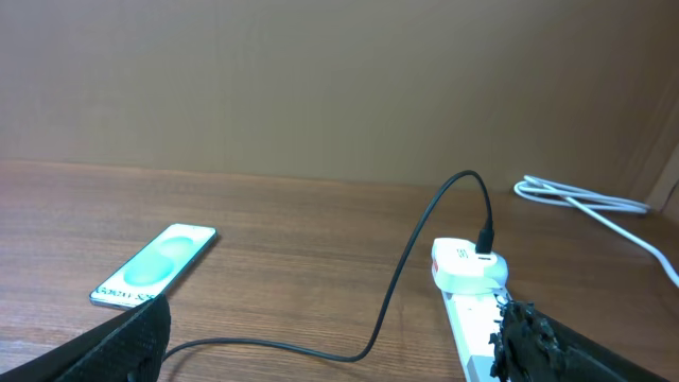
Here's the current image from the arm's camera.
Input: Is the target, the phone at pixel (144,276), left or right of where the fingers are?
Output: left
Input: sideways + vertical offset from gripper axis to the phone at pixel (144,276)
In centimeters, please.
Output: left by 20.5 and down by 16.3
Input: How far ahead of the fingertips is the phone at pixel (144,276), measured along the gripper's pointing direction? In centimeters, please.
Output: 22.0
